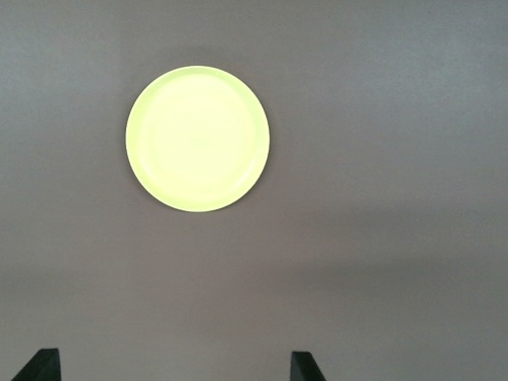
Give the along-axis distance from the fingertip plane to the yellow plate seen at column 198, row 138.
Approximately 37.0 cm.

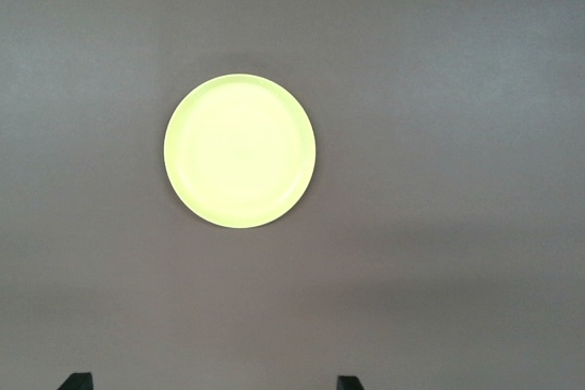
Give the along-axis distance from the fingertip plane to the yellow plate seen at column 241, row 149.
Approximately 37.0 cm.

